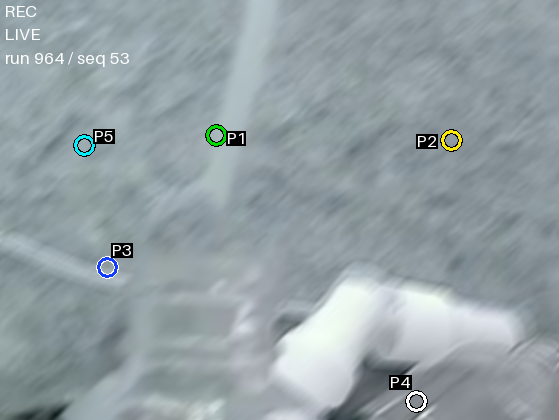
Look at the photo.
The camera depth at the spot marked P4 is 9.9 inches.
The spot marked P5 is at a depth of 10.3 inches.
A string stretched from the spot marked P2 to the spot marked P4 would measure 4.3 inches.
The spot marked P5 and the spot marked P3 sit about 1.7 inches from each other.
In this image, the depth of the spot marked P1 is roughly 11.2 inches.
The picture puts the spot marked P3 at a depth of 9.5 inches.
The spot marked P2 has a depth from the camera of 12.6 inches.
